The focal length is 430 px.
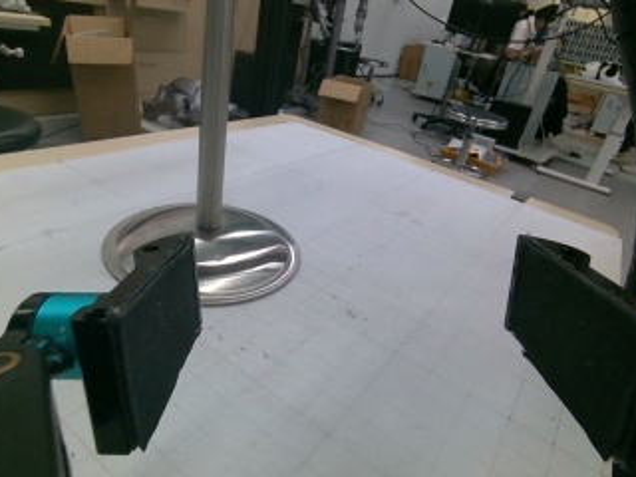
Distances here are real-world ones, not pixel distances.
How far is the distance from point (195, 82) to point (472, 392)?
2.75 m

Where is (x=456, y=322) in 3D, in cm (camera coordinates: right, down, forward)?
(9.9, 6.1, 31.1)

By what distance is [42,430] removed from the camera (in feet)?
0.15

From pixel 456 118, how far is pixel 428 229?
1962mm

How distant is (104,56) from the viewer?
196.3 centimetres

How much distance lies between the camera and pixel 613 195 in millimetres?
2982

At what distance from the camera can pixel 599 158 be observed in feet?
10.23

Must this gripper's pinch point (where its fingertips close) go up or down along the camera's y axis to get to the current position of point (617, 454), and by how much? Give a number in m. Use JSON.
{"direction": "down", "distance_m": 0.027}

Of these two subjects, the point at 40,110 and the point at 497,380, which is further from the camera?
the point at 40,110

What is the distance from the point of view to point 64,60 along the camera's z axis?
7.095 ft

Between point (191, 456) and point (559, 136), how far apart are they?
427.3cm

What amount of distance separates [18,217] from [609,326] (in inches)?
15.14

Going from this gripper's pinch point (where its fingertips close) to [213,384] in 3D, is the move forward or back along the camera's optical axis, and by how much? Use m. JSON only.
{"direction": "forward", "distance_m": 0.112}

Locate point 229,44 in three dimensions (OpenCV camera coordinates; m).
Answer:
(-0.056, -0.123, 0.271)

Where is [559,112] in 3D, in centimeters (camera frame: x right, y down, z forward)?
(199.8, -104.6, 357.2)

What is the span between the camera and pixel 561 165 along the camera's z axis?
3.39 m

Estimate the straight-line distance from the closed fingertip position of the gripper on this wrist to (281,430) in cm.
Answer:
13.1

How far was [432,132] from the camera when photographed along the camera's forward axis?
140.36 inches

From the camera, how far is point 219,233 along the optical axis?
331 millimetres

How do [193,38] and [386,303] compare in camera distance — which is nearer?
[386,303]

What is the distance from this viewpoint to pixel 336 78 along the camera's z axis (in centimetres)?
311.4

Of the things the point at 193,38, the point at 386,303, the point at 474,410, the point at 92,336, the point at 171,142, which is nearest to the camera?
the point at 92,336

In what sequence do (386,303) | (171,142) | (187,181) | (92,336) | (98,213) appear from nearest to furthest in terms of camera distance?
(92,336) → (386,303) → (98,213) → (187,181) → (171,142)

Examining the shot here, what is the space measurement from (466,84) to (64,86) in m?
3.15

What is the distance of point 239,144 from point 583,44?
12.122ft

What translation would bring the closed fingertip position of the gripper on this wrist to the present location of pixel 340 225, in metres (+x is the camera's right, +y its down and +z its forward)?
(0.014, -0.020, 0.303)

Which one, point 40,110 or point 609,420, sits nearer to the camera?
point 609,420
